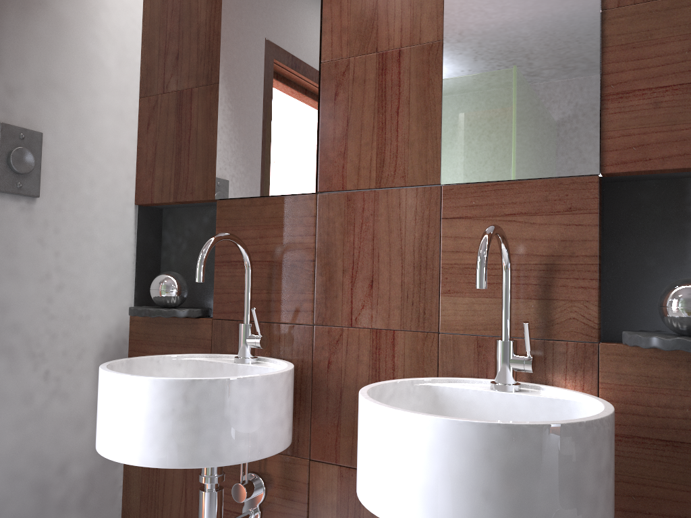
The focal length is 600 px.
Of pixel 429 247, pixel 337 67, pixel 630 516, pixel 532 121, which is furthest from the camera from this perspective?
pixel 337 67

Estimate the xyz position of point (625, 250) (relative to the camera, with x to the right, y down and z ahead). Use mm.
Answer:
(568, -17, 1213)

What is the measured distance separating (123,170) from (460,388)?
1143mm

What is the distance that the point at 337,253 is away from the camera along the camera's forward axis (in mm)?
1408

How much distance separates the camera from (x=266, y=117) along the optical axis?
153cm

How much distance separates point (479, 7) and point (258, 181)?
66 cm

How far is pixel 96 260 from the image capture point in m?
1.64

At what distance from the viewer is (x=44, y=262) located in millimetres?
1506

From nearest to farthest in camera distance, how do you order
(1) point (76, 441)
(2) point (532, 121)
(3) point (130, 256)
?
(2) point (532, 121) → (1) point (76, 441) → (3) point (130, 256)

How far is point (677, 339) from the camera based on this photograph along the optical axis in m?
0.97

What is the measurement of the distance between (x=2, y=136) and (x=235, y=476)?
39.2 inches

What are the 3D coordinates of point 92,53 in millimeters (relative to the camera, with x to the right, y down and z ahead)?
(-689, -559, 1628)

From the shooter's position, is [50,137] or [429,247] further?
[50,137]

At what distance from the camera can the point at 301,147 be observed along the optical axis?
1.47 meters

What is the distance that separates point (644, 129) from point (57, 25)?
1.41 m

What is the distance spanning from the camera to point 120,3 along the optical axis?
1.71m

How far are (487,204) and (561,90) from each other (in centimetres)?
26

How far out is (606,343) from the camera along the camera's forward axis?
3.66ft

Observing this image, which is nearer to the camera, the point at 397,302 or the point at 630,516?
the point at 630,516

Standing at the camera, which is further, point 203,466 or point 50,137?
point 50,137

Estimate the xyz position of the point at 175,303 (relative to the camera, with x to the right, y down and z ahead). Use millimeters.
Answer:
(-460, 120, 1623)

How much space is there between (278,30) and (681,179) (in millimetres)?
997

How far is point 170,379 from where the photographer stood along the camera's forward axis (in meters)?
1.12
